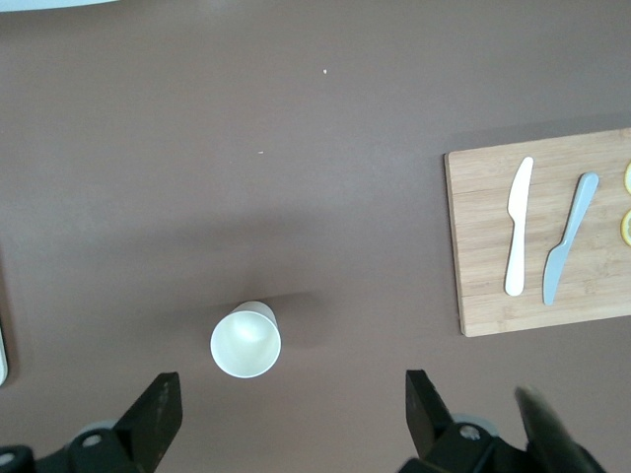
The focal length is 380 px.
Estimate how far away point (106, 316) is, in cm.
49.1
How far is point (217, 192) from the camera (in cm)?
47.8
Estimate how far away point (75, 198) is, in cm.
47.5
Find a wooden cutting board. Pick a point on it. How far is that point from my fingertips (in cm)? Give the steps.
Where the fingertips would meet: pixel (292, 376), depth ≈ 16.4 cm
Wooden cutting board: pixel (595, 285), depth ≈ 48.8 cm
Ahead = object depth − fingertip depth = 48.8 − 16.4 = 32.4 cm
Right of the fingertips ≈ 36.9 cm
Down from the fingertips ≈ 0.1 cm
Straight-line distance = √(ahead² + right² + down²) = √(32.4² + 36.9² + 0.1²) = 49.1 cm
